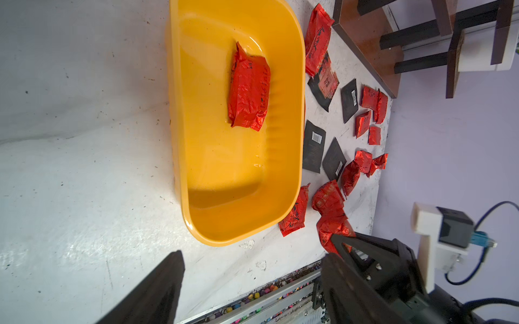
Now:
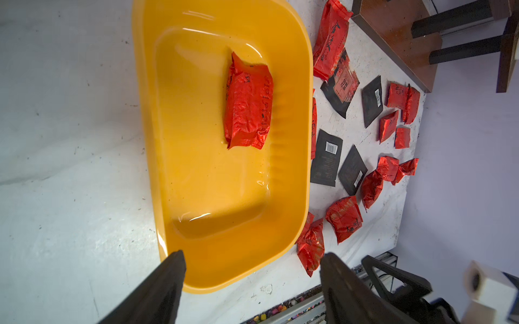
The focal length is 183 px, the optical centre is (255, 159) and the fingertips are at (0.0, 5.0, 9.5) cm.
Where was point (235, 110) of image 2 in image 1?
[239, 91]
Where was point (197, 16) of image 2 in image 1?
[210, 5]
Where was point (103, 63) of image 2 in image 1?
[126, 37]
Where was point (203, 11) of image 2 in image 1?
[216, 2]
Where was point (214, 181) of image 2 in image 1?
[219, 156]
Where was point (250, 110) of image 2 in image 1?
[251, 93]
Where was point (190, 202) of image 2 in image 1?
[199, 174]
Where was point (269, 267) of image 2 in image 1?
[263, 244]
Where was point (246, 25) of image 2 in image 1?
[250, 19]
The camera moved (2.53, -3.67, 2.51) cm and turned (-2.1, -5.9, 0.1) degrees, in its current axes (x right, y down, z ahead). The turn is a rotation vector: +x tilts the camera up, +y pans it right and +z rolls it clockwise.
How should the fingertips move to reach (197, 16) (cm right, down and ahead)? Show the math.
Same point in image 1: (210, 5)
Lens distortion: small
Corrected for the turn = (210, 5) rotated by (2.1, 5.9, -0.1) degrees = (228, -3)
Parallax in x = 228 - 197 = 31 px
Pixels from centre = 228 - 255 = -27 px
Depth = (focal length * move right - pixels from centre * move ahead) / parallax = (183 * 2.53 - (-27) * 2.51) / 31 = (462.99 - (-67.77)) / 31 = 530.76 / 31 = 17.1 cm
Right of the camera: about -5.4 cm
Down from the camera: about -12.6 cm
From the fingertips = (right, down, depth) - fingertips = (-5.4, -12.6, 17.1) - (0.0, 5.0, 9.5) = (-5.4, -17.6, 7.6) cm
Is that point where the fingertips would close? no
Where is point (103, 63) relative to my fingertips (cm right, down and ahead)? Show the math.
Same point in image 1: (126, 37)
Lens distortion: small
Corrected for the turn = (126, 37) rotated by (2.1, 5.9, -0.1) degrees = (149, 36)
Parallax in x = 149 - 103 = 46 px
Pixels from centre = 149 - 255 = -106 px
Depth = (focal length * move right - pixels from centre * move ahead) / parallax = (183 * 2.53 - (-106) * 2.51) / 46 = (462.99 - (-266.06)) / 46 = 729.05 / 46 = 15.8 cm
Right of the camera: about -13.2 cm
Down from the camera: about -7.9 cm
From the fingertips = (right, down, depth) - fingertips = (-13.2, -7.9, 15.8) - (0.0, 5.0, 9.5) = (-13.2, -12.9, 6.3) cm
Is that point where the fingertips would close? no
